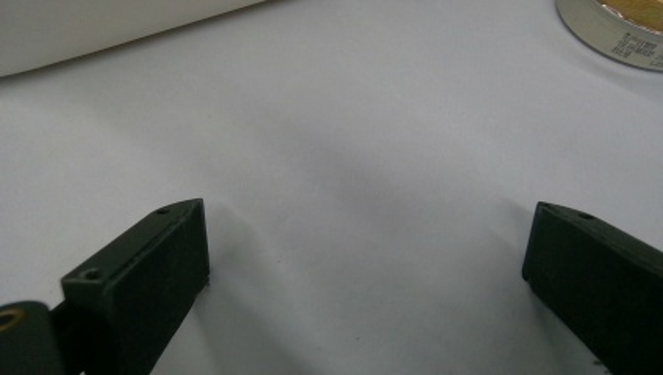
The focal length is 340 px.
measured depth of pixel 476,355 - 4 in
measured depth of pixel 477,178 - 5 in
measured depth of pixel 574,60 - 5 in
measured depth of pixel 232,36 - 6 in
measured depth of pixel 557,321 - 3 in
measured depth of pixel 433,188 - 4 in
